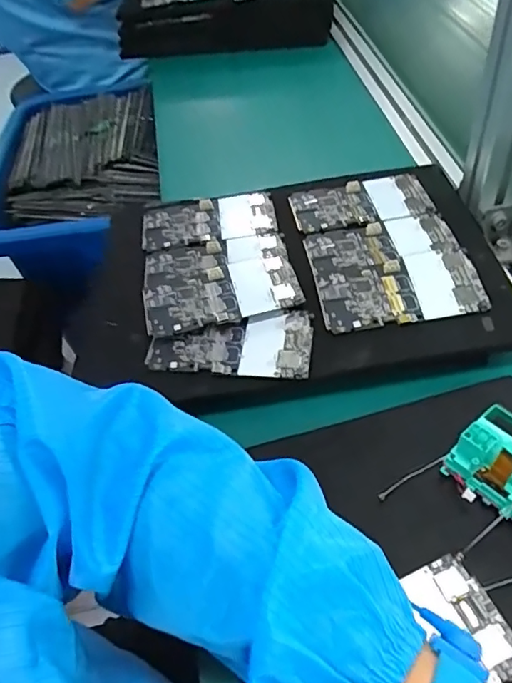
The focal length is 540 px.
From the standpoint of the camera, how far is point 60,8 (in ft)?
3.477

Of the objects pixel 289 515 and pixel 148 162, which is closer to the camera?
pixel 289 515

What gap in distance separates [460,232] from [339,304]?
0.466 feet

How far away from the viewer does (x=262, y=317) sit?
1.482 feet

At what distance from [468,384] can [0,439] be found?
33.0 centimetres

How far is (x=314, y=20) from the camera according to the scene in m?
0.848

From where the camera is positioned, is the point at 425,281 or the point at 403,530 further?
the point at 425,281

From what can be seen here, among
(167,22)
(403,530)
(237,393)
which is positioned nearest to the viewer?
(403,530)

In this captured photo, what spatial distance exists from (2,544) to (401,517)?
23.7 centimetres

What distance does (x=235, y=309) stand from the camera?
1.491 feet

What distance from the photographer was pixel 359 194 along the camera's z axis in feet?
1.794

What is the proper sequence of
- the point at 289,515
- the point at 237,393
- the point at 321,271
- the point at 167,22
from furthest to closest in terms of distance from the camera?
the point at 167,22 > the point at 321,271 > the point at 237,393 > the point at 289,515

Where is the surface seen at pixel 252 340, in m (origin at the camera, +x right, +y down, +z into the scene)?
(-0.003, -0.001, 0.443)

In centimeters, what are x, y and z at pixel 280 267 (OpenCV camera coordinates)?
(2.2, -6.5, 48.0)

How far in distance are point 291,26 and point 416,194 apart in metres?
0.471

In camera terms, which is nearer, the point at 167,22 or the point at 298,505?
the point at 298,505

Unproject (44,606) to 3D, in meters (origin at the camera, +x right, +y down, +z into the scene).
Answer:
(-0.095, 0.119, 0.245)

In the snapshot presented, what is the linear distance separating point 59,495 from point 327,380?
0.742 ft

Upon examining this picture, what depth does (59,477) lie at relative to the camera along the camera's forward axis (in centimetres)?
25.7

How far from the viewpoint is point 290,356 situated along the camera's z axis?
42.7 centimetres

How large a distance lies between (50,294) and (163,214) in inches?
11.30

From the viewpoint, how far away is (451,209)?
1.698 feet

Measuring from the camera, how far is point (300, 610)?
0.248 metres
